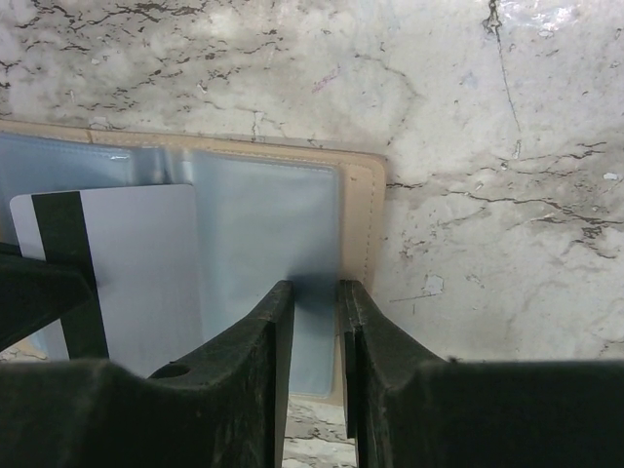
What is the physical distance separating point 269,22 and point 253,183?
5.0 cm

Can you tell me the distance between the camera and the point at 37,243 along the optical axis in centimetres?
14.2

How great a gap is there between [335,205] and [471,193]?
1.72 inches

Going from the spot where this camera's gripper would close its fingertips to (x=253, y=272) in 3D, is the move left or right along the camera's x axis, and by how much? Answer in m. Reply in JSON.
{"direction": "left", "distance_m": 0.023}

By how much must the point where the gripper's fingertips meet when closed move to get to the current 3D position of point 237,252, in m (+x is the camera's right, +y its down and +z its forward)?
(-0.029, -0.013, 0.006)

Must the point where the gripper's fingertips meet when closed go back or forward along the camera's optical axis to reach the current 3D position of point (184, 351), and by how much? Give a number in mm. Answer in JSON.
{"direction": "forward", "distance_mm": 26}

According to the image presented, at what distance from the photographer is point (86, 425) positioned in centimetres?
3.2

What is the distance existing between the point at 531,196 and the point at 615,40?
47 millimetres

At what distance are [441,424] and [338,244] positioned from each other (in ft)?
0.375

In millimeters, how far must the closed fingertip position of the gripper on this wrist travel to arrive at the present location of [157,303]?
63

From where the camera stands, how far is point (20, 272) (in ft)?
0.439

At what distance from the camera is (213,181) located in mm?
148

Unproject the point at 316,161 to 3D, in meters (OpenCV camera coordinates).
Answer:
(0.002, -0.024, 0.138)

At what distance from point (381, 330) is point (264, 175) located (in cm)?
7.0

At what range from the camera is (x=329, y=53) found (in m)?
0.126

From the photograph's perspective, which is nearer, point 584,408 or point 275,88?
point 584,408

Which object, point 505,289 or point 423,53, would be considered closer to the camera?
point 423,53

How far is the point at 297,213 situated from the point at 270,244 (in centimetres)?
1.6

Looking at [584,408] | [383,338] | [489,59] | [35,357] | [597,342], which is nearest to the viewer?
[584,408]

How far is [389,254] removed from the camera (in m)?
0.145

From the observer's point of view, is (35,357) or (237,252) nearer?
(237,252)

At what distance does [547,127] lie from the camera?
120 millimetres

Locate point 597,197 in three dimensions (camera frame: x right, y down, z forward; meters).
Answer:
(0.087, -0.011, 0.123)

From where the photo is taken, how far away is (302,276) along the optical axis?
0.152 meters

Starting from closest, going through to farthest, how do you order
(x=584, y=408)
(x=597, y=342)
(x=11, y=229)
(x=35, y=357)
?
(x=584, y=408)
(x=597, y=342)
(x=11, y=229)
(x=35, y=357)

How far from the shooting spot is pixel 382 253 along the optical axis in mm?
146

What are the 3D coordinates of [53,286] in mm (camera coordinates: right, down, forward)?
(-84, 17, 142)
